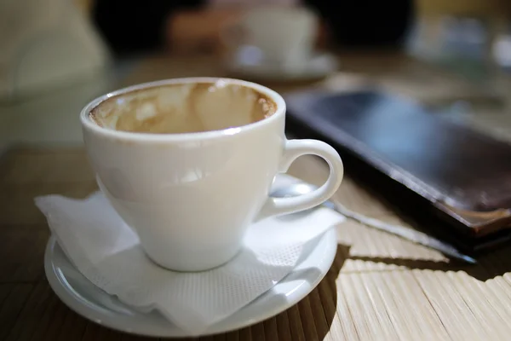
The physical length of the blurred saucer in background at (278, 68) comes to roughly 13 cm.
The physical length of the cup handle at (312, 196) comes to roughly 5 cm.
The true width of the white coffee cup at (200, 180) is 9 cm.
